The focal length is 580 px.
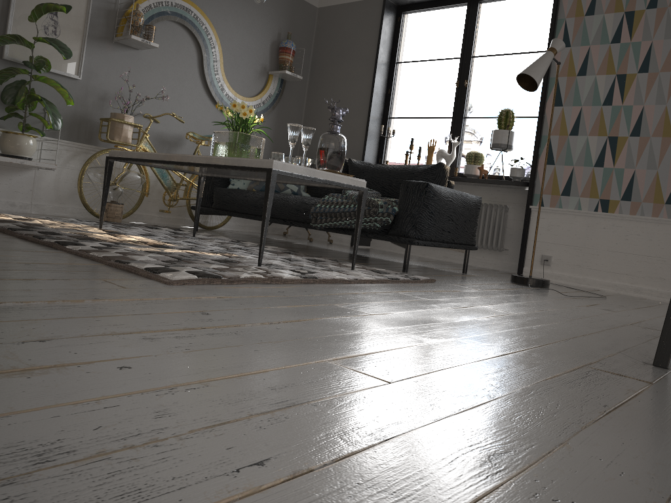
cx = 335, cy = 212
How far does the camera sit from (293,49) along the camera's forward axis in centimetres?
612

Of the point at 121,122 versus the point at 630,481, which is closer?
the point at 630,481

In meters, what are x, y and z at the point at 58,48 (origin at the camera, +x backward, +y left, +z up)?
(-4.09, 1.95, 1.15)

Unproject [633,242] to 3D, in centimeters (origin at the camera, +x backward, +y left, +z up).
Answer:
(-433, -223, -22)

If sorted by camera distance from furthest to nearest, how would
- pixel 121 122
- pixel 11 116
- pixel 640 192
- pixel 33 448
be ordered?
pixel 121 122 > pixel 640 192 > pixel 11 116 > pixel 33 448

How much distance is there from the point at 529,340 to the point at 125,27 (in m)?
4.32

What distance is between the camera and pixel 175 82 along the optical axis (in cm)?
529

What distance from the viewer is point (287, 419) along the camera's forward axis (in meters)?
0.82

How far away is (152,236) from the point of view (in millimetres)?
3583

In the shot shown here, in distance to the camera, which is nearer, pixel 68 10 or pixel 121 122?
pixel 68 10

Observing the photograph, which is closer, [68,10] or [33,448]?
[33,448]

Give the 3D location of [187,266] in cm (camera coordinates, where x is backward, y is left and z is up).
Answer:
(-219, 56, -21)

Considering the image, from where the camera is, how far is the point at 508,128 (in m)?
5.04

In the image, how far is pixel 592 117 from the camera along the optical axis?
4.60m

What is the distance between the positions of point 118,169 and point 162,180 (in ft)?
2.33

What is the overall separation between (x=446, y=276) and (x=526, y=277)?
22.0 inches

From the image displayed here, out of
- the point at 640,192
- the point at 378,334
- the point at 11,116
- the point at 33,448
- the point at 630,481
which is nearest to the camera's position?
the point at 33,448

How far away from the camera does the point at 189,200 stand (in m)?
5.29

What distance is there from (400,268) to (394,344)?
248cm

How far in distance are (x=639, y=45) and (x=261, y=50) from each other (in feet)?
11.5

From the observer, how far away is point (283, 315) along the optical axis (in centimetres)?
162

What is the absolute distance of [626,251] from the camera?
4357 mm

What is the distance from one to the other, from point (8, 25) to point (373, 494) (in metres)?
4.56
